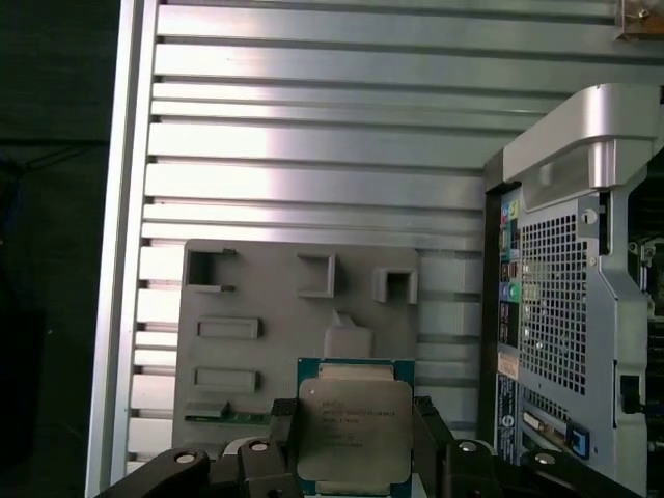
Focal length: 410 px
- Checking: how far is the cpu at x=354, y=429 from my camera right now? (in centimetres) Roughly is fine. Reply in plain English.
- I'd say 15 centimetres.
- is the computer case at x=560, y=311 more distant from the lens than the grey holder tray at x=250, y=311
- No
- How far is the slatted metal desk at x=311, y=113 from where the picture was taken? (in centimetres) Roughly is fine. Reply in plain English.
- About 40 centimetres.
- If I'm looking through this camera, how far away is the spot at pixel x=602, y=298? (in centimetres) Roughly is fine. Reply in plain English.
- Maybe 23 centimetres.
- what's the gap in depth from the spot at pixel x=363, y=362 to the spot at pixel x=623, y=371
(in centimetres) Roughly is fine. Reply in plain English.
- Close to 5 centimetres.
